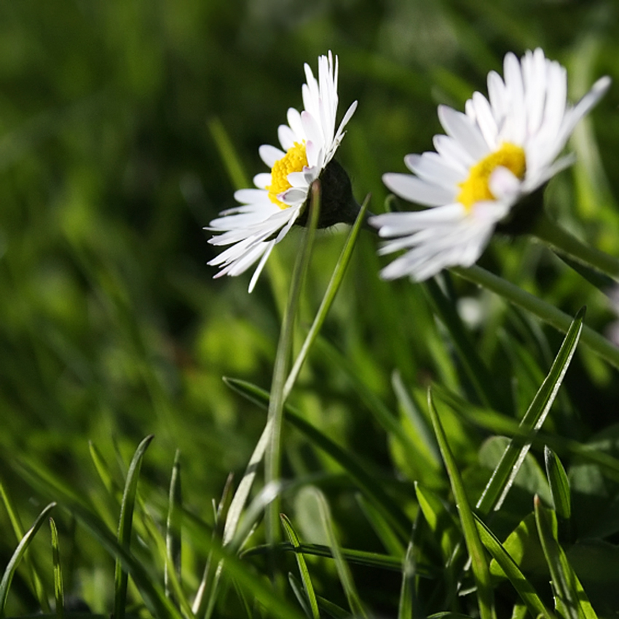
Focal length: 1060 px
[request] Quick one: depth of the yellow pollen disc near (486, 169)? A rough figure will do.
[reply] Roughly 88 millimetres
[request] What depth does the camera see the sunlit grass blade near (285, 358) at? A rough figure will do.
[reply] Roughly 93 millimetres
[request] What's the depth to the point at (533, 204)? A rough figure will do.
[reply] Roughly 87 millimetres
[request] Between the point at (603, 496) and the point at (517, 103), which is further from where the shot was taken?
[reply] The point at (603, 496)
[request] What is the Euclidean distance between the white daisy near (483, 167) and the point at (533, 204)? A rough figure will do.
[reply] Roughly 5 millimetres
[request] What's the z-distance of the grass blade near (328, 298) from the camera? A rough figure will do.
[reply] Roughly 101 millimetres
